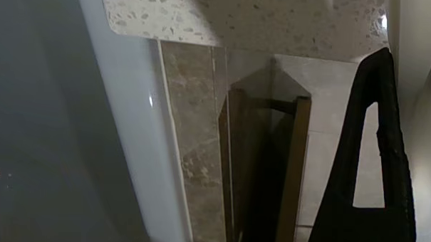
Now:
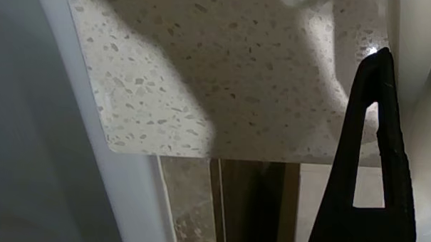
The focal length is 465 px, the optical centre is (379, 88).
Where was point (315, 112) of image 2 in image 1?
out of view
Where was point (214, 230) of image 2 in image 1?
[220, 170]
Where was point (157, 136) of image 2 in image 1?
[159, 16]
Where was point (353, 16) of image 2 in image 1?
out of view
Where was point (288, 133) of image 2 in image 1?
[294, 21]
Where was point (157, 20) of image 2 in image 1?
out of view
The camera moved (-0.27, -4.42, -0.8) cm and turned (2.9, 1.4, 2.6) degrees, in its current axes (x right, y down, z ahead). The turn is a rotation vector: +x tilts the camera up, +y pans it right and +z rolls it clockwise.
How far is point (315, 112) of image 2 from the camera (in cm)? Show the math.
In image 1: out of view, so can't triangulate
Estimated depth ≈ 23.7 cm
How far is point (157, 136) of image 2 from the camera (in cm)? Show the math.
In image 1: (159, 16)
Lens distortion: small
Corrected for the turn = (159, 16) rotated by (-2.9, -1.4, -2.6) degrees = (144, 50)
Shift in y = 50 - 136 = -86 px
Pixels from centre = 50 - 88 = -38 px
Depth = (focal length * move down - pixels from centre * move ahead) / shift = (465 * (-4.42) - (-38) * (-0.8)) / (-86) = (-2055.3 - 30.4) / (-86) = -2085.7 / (-86) = 24.3 cm
